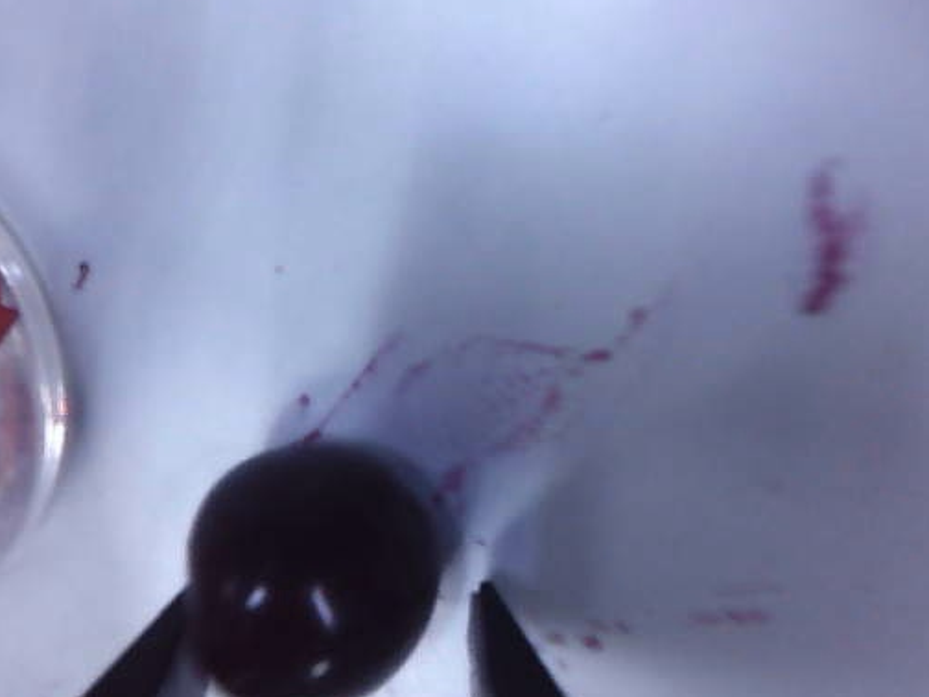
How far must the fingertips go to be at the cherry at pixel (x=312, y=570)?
around 9 mm
